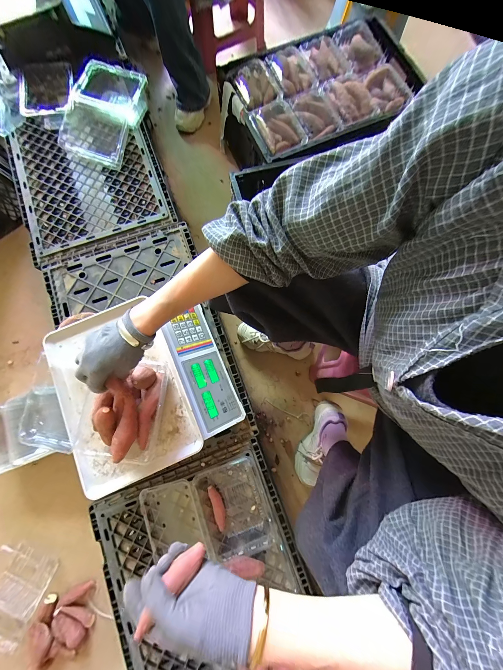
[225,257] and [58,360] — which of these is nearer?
[225,257]

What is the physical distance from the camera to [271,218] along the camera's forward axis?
10.01 inches

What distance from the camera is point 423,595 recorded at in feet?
0.75

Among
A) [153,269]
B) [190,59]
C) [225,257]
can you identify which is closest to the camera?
[225,257]

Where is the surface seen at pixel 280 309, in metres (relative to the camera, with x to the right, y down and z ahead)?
(0.049, -0.043, 0.398)

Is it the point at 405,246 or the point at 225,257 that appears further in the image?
the point at 225,257

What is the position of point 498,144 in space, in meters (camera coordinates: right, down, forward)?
(0.142, -0.110, 0.133)

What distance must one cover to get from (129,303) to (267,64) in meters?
0.92

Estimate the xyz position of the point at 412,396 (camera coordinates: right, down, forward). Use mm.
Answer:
(133, 51, 190)

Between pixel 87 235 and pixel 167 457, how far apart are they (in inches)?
24.36

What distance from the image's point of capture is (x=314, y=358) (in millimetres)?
821

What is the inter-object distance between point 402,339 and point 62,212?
0.87m

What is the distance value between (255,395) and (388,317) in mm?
594

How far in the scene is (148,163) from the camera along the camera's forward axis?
26.84 inches

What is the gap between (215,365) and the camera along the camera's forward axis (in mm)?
550

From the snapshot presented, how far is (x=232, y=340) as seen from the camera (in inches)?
31.71

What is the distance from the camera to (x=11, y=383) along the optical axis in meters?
0.77

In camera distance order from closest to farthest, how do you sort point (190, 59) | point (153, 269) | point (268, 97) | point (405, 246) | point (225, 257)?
1. point (405, 246)
2. point (225, 257)
3. point (153, 269)
4. point (268, 97)
5. point (190, 59)

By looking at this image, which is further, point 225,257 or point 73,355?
point 73,355

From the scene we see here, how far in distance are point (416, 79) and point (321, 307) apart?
999 mm

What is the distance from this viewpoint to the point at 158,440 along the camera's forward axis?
447 millimetres

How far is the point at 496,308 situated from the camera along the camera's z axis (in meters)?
0.16

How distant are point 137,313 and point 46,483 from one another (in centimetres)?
84.4
